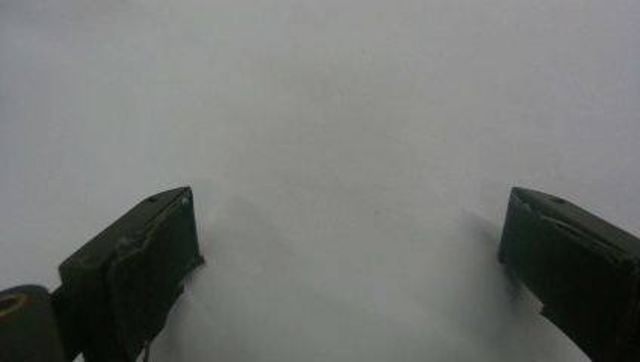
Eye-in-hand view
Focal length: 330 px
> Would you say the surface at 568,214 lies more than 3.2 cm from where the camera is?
yes
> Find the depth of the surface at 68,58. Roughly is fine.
14 cm
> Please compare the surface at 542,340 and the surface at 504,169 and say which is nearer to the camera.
the surface at 542,340
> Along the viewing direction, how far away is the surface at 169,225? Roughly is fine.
7 cm
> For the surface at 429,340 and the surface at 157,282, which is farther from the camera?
the surface at 429,340
